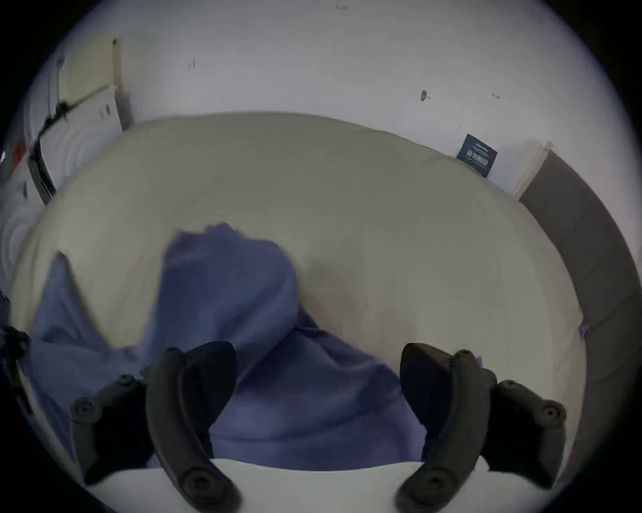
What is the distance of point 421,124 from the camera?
0.533 meters

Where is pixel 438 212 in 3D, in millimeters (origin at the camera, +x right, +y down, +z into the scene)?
(172, -65, 240)

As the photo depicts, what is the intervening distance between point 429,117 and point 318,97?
16.49 inches

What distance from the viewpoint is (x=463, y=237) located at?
22.2 centimetres

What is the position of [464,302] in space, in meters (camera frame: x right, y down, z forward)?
(0.150, 0.047, 0.159)

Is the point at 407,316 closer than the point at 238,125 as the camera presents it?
Yes

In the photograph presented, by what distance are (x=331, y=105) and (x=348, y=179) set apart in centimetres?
56.8

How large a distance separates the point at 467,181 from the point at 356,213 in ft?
1.454

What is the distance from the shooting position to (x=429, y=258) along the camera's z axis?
0.181 m

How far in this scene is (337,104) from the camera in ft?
1.809

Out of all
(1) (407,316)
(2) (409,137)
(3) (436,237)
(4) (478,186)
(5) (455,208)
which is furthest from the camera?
(2) (409,137)

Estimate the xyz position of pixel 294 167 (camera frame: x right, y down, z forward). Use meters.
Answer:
(-0.034, -0.117, 0.227)

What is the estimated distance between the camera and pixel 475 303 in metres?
0.161

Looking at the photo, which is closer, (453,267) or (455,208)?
(453,267)

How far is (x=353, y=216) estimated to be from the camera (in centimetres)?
19.2

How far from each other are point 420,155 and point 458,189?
0.128m

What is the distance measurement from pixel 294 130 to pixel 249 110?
0.778 feet

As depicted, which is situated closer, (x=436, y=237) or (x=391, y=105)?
(x=436, y=237)

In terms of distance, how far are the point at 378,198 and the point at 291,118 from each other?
1.067ft

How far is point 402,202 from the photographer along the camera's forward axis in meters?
0.230

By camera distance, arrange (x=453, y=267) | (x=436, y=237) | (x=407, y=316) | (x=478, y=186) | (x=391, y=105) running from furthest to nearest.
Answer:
(x=391, y=105) > (x=478, y=186) > (x=436, y=237) > (x=453, y=267) > (x=407, y=316)

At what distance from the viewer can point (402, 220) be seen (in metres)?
0.205

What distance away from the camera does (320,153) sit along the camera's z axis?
265mm
